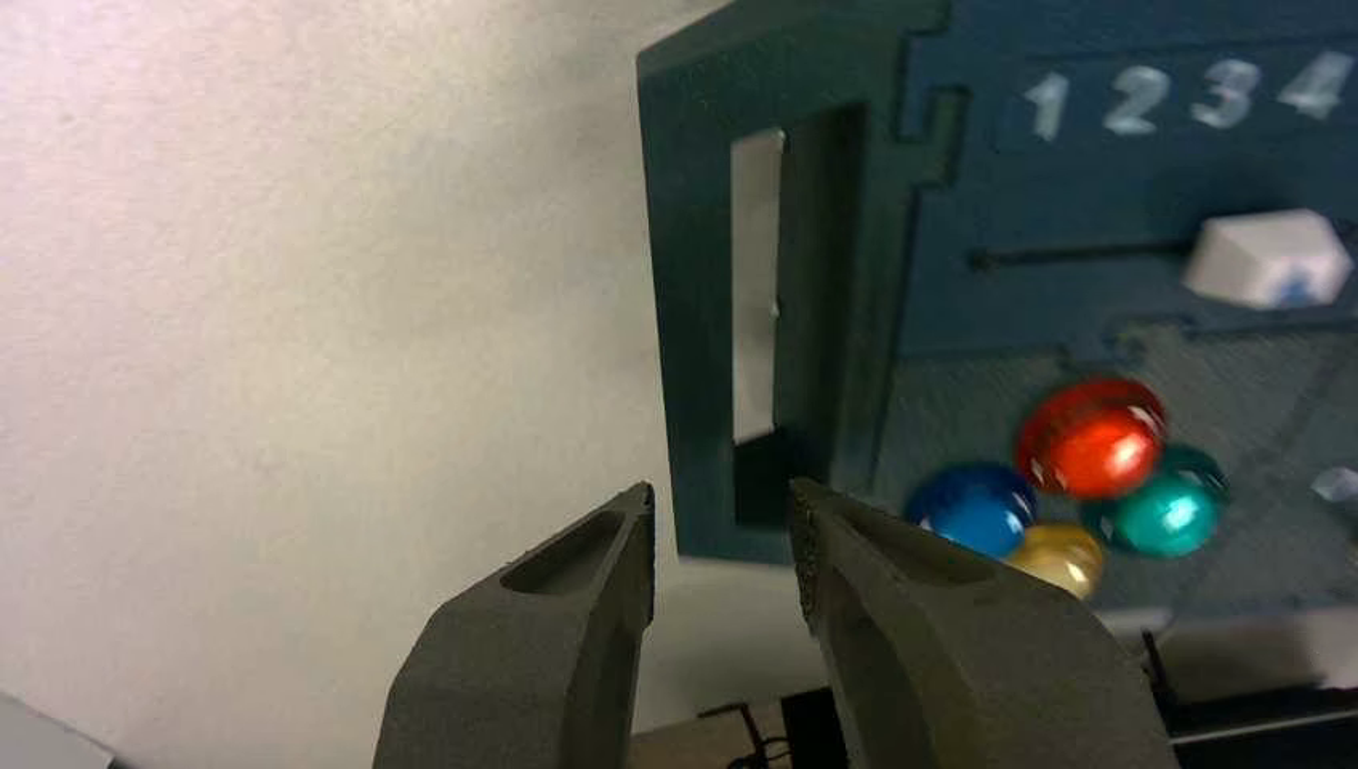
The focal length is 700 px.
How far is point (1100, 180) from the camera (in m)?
0.123
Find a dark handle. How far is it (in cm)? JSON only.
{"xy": [755, 303], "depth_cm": 23.2}
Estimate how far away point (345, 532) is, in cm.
29.2
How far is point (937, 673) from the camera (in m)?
0.077
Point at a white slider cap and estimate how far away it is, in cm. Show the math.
Location: (1275, 260)
Edge pixels: (1262, 213), (1270, 310)
Apparent size = √((1270 - 1262)² + (310 - 213)²) = 97 px
Real size ≈ 1.8 cm
Distance from the camera = focal length × real size / apparent size = 700 × 1.8 / 97 = 13.0 cm
